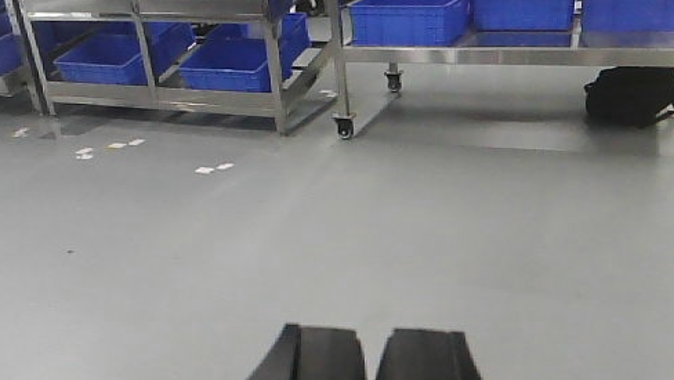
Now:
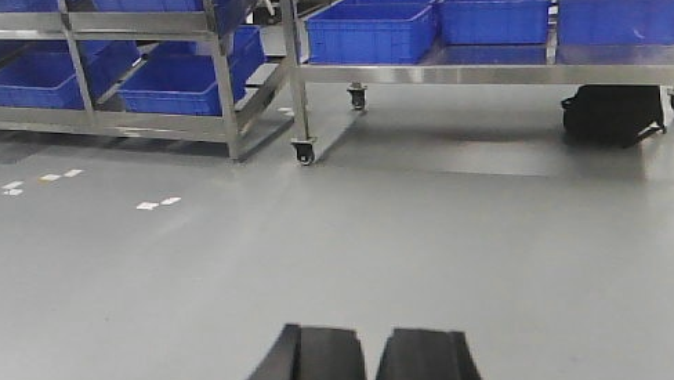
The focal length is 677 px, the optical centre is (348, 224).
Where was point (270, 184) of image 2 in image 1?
[312, 154]
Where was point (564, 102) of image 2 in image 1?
[586, 87]
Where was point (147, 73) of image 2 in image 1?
[204, 54]
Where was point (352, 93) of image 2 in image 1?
[389, 77]
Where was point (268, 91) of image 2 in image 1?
[311, 75]
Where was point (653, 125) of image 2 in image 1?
[670, 107]
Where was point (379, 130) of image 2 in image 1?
[413, 110]
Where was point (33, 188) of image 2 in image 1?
[101, 154]
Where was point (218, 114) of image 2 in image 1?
[268, 90]
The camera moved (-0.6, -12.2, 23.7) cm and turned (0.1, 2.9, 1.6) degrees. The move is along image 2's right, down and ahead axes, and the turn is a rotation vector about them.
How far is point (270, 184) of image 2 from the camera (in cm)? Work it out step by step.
Same point in image 1: (312, 154)
Lens distortion: small
With the camera's turn undone = (312, 154) rotated by (-0.1, -2.9, -1.6) degrees = (276, 156)
Parallax in y = 156 - 184 = -28 px
Pixels from centre = 156 - 224 = -68 px
Depth = (focal length · move down - pixels from centre · move ahead) / parallax = (677 · (-12.2) - (-68) · 23.7) / (-28) = (-8259.4 - (-1611.6)) / (-28) = -6647.8 / (-28) = 237.4 cm
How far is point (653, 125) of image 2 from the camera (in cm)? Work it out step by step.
Same point in image 1: (670, 107)
Lens distortion: small
With the camera's turn undone = (670, 107) rotated by (-0.1, -2.9, -1.6) degrees = (626, 103)
Parallax in x = 626 - 653 = -27 px
Pixels from centre = 626 - 348 = 278 px
Depth = (focal length · move right - pixels from centre · move ahead) / parallax = (677 · (-0.6) - 278 · 23.7) / (-27) = (-406.2 - 6588.6) / (-27) = -6994.8 / (-27) = 259.1 cm
